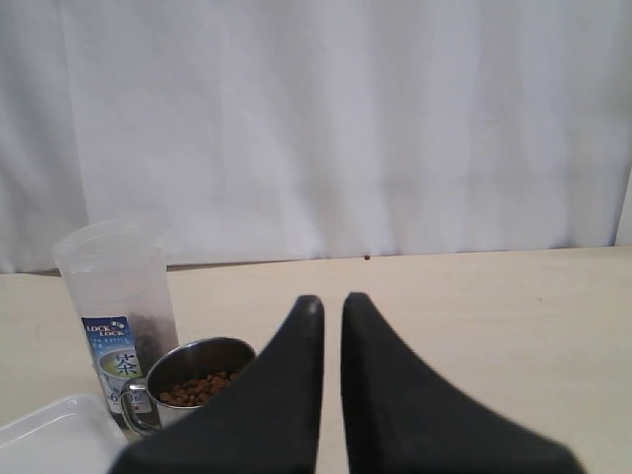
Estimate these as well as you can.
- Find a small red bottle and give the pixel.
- Can't see any small red bottle.
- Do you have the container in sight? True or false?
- True.
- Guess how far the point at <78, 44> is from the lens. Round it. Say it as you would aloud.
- Sixty-one centimetres.
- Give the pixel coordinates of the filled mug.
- <196, 382>
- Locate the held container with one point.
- Not visible.
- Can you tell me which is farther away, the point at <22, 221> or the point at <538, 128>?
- The point at <22, 221>.
